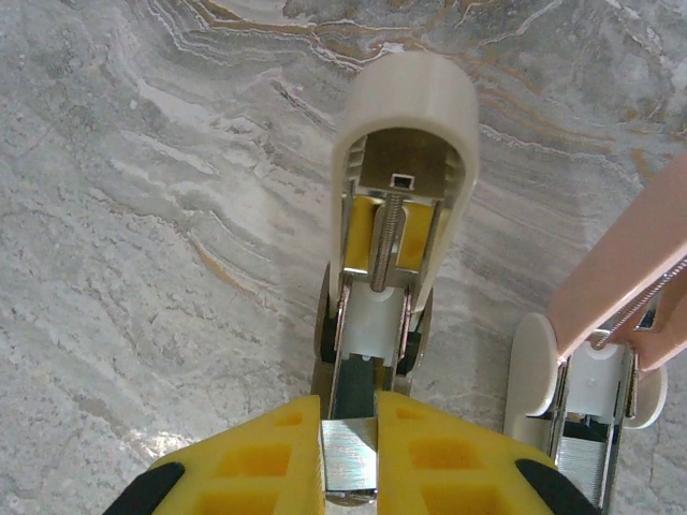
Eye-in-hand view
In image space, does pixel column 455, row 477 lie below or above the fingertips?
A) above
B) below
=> B
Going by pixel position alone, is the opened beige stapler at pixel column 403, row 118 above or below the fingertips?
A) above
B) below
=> A
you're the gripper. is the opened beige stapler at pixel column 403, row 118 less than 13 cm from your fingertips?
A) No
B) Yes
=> B
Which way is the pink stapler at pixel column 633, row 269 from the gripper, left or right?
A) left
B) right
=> B
